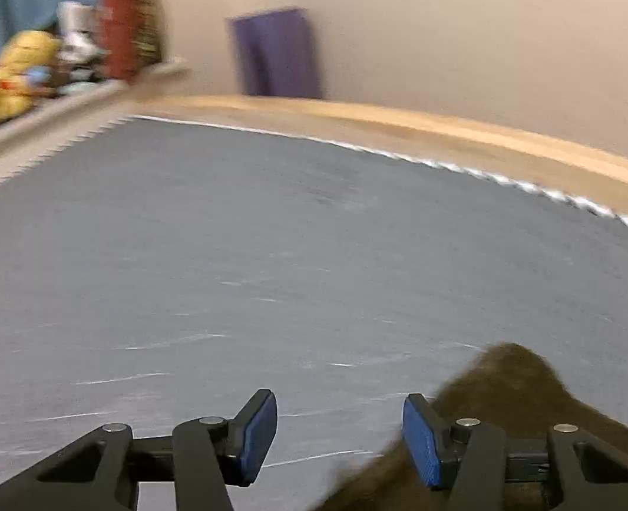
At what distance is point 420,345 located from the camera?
0.28 m

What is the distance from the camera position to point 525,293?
30.1 centimetres

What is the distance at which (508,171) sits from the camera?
17.74 inches

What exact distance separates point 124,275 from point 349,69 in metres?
0.87

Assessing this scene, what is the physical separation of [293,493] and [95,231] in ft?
1.57

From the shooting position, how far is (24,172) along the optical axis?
1.04 m

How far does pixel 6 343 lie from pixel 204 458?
0.41 meters

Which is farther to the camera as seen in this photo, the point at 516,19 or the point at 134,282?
the point at 516,19

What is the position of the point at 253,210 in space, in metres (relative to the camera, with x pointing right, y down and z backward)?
(-0.069, -0.051, -0.498)

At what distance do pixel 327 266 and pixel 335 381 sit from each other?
13.0 centimetres

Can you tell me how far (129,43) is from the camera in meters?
1.12

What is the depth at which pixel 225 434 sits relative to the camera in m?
0.10

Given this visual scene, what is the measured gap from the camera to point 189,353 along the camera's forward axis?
0.31 metres

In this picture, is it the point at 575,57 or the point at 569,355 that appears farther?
the point at 575,57

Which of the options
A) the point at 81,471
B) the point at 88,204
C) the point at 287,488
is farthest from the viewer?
the point at 88,204

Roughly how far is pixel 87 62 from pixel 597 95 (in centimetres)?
140.7

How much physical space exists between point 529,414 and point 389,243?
22.1cm

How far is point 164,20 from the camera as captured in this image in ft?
3.86

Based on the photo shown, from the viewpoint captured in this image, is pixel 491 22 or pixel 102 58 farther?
pixel 102 58

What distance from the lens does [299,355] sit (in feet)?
0.94

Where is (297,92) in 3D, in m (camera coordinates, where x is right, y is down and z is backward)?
(-0.048, -0.432, -1.114)

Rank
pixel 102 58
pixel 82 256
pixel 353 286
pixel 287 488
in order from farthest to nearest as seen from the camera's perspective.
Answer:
1. pixel 102 58
2. pixel 82 256
3. pixel 353 286
4. pixel 287 488

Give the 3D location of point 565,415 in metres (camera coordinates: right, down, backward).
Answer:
(0.135, 0.084, -0.197)
